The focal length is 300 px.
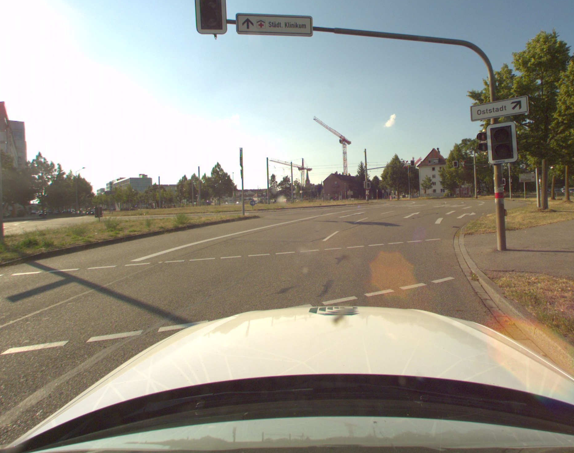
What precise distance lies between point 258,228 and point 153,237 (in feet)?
14.9

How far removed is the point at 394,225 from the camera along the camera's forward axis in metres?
13.9

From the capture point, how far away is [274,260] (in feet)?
24.6

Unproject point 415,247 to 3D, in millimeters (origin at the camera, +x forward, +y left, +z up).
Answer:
(8137, -3704, -599)

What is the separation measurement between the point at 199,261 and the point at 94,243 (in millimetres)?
5451

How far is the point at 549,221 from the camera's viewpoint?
11072 millimetres

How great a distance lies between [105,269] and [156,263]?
0.98m

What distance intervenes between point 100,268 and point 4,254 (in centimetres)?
421

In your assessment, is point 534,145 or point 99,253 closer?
point 99,253

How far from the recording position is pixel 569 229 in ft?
29.1

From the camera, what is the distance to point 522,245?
7.13 metres

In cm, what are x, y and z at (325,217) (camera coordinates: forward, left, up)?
(2037, -278, 66)

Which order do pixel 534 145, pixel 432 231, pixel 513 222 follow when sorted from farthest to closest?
pixel 534 145 > pixel 513 222 > pixel 432 231

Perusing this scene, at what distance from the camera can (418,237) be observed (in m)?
9.79

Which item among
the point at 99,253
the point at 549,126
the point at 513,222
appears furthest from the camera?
the point at 549,126

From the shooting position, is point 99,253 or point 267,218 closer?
point 99,253

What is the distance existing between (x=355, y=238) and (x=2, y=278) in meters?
8.72

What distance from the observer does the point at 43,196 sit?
65.0 metres

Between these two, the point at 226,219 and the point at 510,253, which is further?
the point at 226,219

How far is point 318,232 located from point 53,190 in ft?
221

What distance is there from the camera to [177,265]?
736 centimetres

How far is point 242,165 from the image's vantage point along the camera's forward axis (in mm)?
22202

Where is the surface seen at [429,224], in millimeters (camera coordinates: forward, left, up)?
(13497, -6892, 76)
